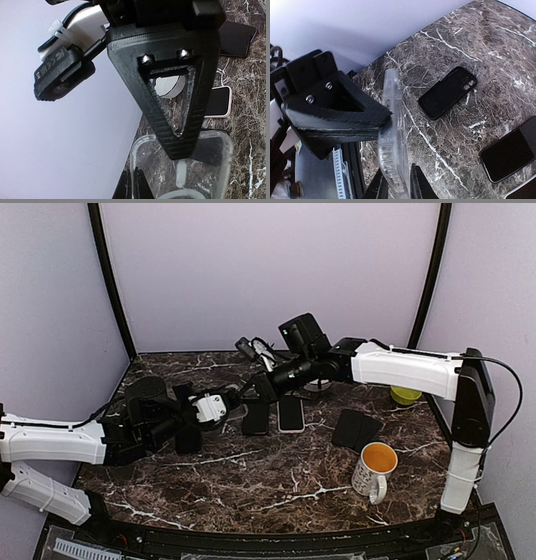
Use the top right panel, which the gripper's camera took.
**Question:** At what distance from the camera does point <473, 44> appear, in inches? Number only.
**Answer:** 14.1

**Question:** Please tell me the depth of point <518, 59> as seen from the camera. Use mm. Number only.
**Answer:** 266

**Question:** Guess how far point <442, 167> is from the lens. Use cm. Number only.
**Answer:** 26.4

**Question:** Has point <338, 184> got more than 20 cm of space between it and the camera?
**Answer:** Yep

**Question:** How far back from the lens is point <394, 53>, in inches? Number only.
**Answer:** 20.8

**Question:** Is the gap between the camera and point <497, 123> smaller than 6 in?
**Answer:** Nope

